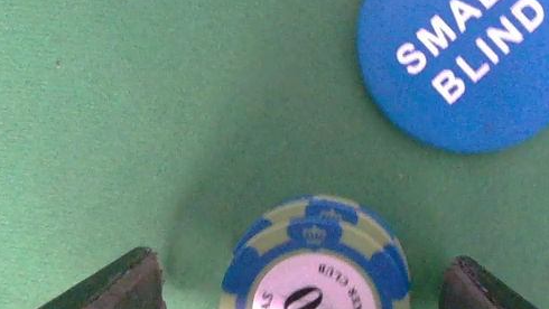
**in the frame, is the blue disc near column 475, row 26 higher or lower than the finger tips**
higher

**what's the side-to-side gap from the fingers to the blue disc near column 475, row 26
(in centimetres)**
3.5 centimetres to the right

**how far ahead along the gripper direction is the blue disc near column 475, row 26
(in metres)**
0.019 metres

